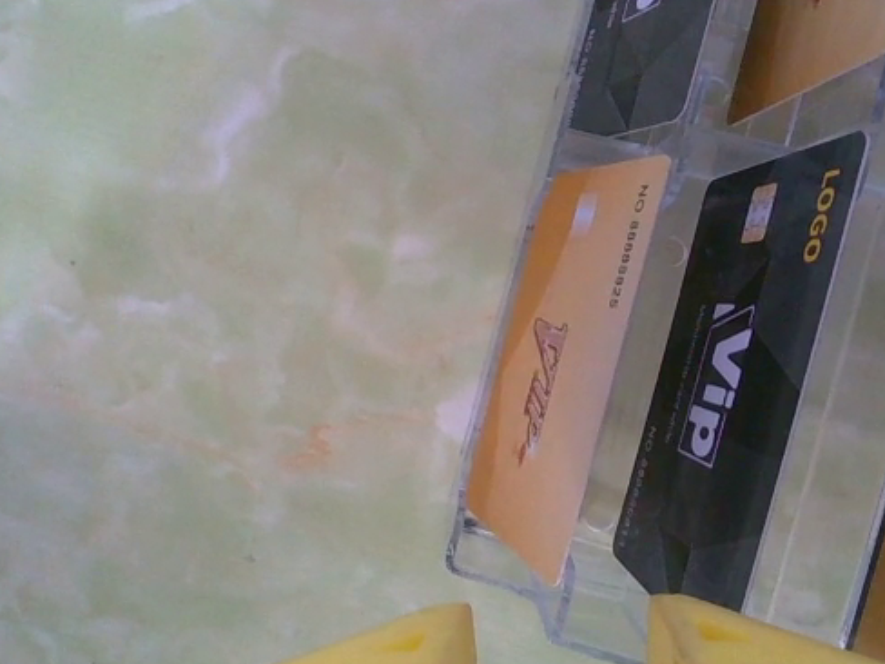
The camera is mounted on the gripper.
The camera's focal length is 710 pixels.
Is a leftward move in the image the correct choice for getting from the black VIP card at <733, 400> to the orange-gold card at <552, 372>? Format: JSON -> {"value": "yes"}
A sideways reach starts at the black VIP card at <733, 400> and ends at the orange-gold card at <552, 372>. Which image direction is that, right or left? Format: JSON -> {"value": "left"}
